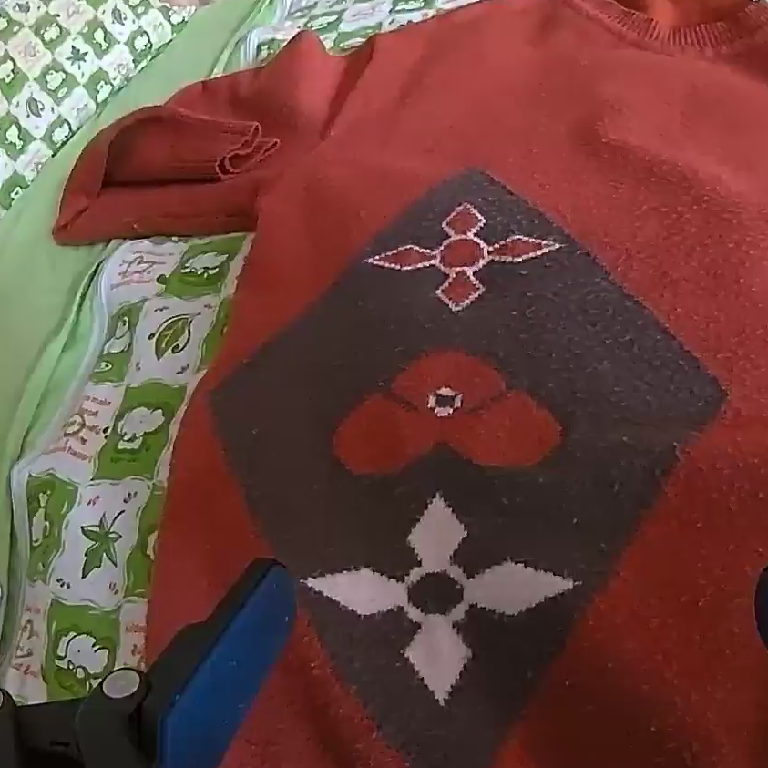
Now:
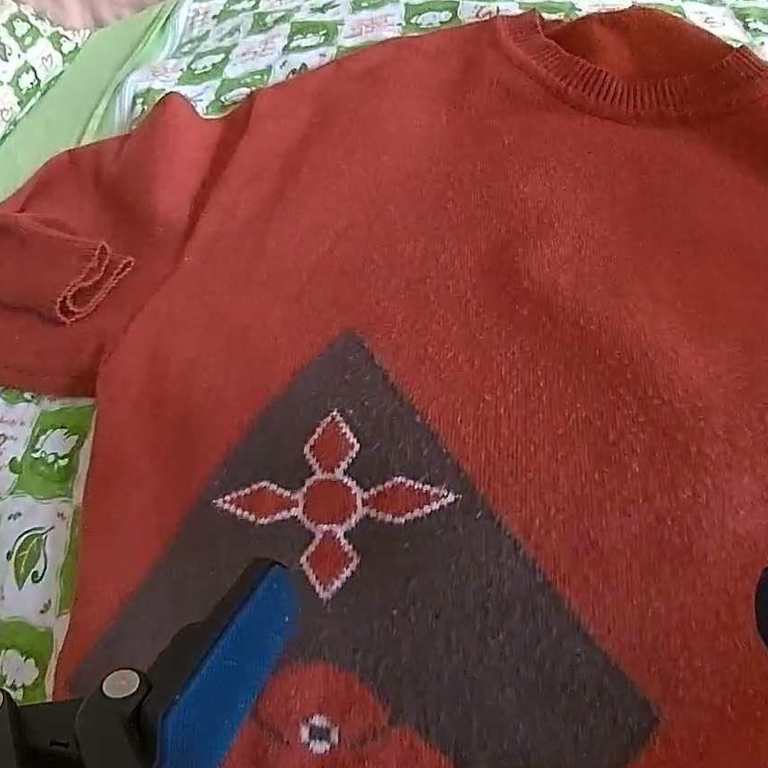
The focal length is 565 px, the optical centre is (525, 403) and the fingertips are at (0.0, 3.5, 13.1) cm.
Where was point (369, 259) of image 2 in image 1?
[483, 129]
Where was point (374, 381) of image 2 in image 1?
[495, 188]
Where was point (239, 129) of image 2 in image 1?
[364, 59]
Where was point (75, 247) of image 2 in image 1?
[229, 128]
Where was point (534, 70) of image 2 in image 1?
[600, 20]
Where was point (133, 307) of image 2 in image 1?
[283, 167]
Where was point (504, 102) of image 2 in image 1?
[578, 39]
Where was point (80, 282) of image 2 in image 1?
[236, 150]
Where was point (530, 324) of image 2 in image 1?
[610, 161]
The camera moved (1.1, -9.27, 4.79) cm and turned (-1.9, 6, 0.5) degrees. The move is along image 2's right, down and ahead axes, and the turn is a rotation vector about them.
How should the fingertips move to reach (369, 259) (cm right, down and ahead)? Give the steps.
Match in image 1: (483, 129)
Lens distortion: too large to triangulate
Estimated depth ≈ 20.6 cm
Right of the camera ≈ -6.0 cm
Down from the camera ≈ -5.5 cm
Offset = (right, down, depth) - fingertips = (-6.0, -5.5, 20.6) - (0.0, 3.5, 13.1) = (-6.0, -9.0, 7.5) cm
Would closing now pinch that exact spot? no
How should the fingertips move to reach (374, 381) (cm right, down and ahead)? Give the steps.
Match in image 1: (495, 188)
Lens distortion: small
Without the rotation = (495, 188) rotated by (1.9, -6, -0.5) degrees = (432, 164)
Disparity in y = 164 - 381 = -217 px
Pixels from centre = 164 - 403 = -239 px
Depth = (focal length × move down - pixels from centre × move ahead) / disparity = (565 × (-9.27) - (-239) × 4.79) / (-217) = (-5237.55 - (-1144.81)) / (-217) = -4092.74 / (-217) = 18.9 cm
Right of the camera ≈ -5.2 cm
Down from the camera ≈ -0.7 cm
Offset = (right, down, depth) - fingertips = (-5.2, -0.7, 18.9) - (0.0, 3.5, 13.1) = (-5.2, -4.2, 5.8) cm
Would closing now pinch that exact spot? no
